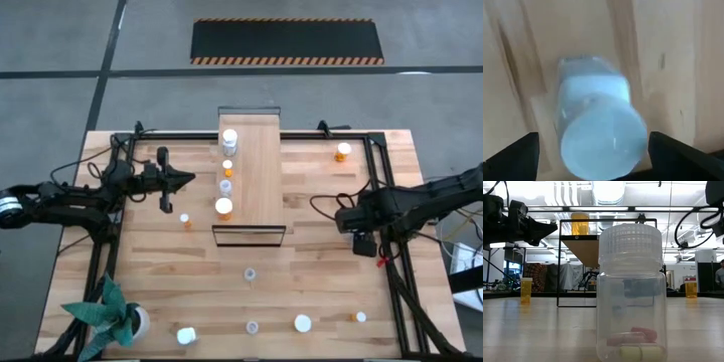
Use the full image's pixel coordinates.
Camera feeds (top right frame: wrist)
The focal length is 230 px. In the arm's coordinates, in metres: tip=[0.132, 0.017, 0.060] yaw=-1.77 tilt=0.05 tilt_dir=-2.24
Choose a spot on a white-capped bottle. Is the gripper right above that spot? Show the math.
White-capped bottle: pixel (600, 139)
Spot straight below the gripper: (600, 147)
Gap right in the image ≈ -0.002 m
Gap up in the image ≈ 0.012 m
Image right, in the arm's axes = (cos(yaw), sin(yaw)) = (cos(-1.77), sin(-1.77)) = (-0.198, -0.980)
Image up, in the arm's axes = (-sin(yaw), cos(yaw)) = (0.980, -0.198)
Move = gap right × image right + gap up × image up = -0.002 × (-0.198, -0.980) + 0.012 × (0.980, -0.198) = (0.012, 0.000) m
Target = tip + move = (0.132, 0.017) + (0.012, 0.000) = (0.144, 0.017) m
Distance to move = √(0.012² + 0.000²) = 0.012 m
Lined up (within 0.02 m)? 0.012 < 0.02, so yes
